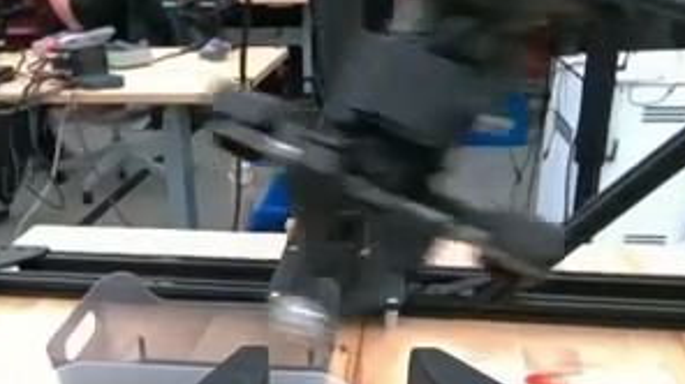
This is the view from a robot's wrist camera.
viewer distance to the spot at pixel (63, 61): 2.20 meters.
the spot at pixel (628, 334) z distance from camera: 0.68 meters.
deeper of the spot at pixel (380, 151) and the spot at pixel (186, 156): The spot at pixel (186, 156).
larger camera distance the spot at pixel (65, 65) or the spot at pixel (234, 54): The spot at pixel (234, 54).
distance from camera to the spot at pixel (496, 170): 3.84 meters.
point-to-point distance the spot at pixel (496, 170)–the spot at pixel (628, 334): 3.21 meters.
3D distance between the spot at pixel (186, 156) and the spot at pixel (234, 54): 0.38 meters.
